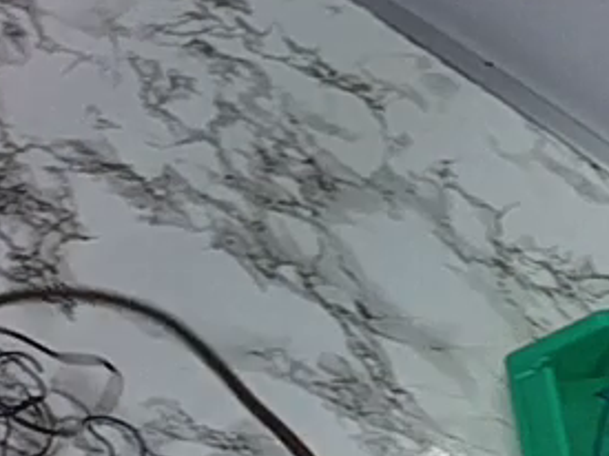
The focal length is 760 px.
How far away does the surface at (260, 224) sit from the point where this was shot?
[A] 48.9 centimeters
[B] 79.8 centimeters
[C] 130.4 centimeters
A
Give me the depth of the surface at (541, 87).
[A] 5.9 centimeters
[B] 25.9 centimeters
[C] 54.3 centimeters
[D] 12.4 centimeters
C
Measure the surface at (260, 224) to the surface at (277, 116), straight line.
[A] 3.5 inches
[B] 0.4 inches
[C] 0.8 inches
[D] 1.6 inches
A
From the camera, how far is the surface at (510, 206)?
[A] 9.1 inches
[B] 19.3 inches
B
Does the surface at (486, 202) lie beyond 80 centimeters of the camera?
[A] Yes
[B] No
B
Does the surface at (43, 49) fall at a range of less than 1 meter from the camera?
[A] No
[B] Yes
B
